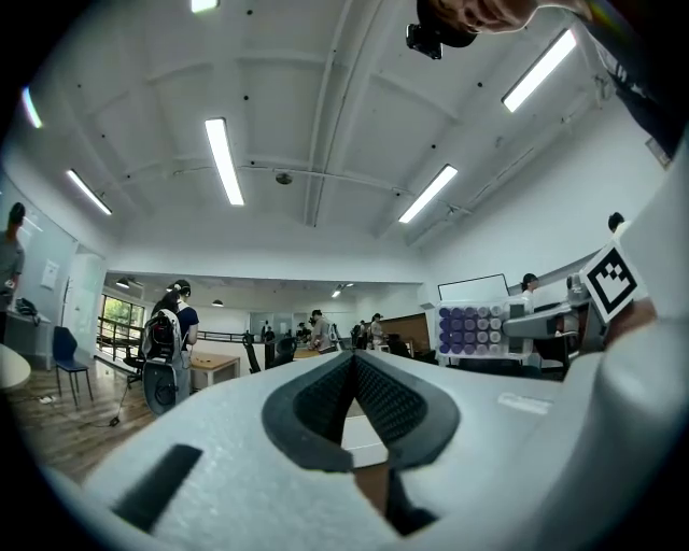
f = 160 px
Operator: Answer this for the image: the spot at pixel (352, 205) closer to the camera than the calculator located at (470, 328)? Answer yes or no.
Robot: no
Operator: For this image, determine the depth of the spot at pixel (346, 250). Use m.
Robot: ~3.427 m
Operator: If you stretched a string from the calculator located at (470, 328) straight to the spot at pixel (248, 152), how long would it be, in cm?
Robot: ~293.4 cm
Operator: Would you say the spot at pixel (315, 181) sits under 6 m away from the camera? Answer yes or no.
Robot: yes
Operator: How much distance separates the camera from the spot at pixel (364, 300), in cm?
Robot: ~581.8 cm
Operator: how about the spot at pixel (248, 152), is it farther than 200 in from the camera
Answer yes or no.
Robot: no
